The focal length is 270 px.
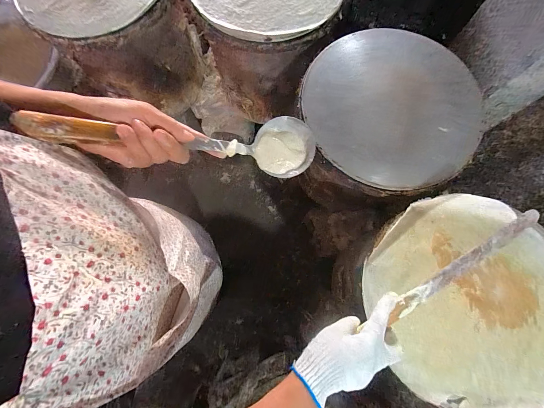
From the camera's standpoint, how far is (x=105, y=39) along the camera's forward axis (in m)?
0.656

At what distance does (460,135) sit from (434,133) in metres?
0.055

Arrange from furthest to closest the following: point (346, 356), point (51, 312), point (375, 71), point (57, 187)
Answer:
point (375, 71) > point (346, 356) > point (57, 187) > point (51, 312)

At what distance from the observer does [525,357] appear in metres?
0.469

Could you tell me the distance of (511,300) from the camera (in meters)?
0.486

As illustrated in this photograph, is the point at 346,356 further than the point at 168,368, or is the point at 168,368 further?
the point at 168,368

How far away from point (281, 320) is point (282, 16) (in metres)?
1.224

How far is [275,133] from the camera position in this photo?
1.422ft

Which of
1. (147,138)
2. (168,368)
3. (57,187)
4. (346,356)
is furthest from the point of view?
(168,368)

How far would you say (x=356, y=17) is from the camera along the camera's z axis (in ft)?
3.381

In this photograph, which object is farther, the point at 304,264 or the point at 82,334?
the point at 304,264

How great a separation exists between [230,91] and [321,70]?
0.381m

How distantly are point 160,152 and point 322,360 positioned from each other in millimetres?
334

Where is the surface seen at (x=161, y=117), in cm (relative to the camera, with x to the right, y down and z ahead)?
(-13.3, -10.4, 32.0)

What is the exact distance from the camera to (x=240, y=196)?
59.40 inches

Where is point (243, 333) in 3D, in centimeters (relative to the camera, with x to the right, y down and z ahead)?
(-14.1, 64.0, 131.3)

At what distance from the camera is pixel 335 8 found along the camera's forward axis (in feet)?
2.135

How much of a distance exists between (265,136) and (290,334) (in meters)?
1.129

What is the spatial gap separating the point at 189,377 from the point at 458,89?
1464 millimetres

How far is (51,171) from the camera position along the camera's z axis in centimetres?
24.5

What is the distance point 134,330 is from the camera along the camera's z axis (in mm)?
262

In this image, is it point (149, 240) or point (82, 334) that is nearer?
point (82, 334)

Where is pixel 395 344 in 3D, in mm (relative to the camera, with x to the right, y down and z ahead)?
(176, 200, 379)
